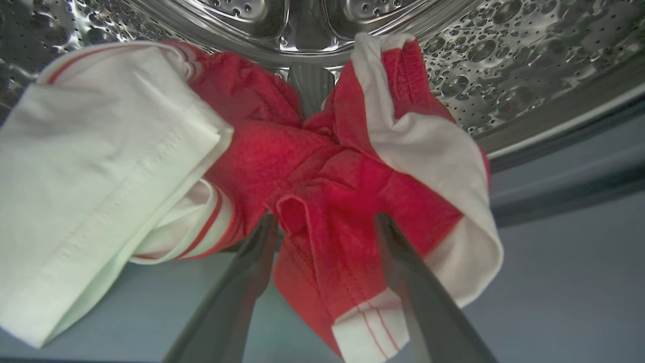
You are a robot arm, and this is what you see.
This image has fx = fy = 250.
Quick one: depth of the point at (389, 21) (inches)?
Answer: 9.1 inches
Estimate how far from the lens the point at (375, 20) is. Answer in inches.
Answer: 9.1 inches
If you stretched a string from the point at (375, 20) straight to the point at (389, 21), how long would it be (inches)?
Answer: 0.6 inches
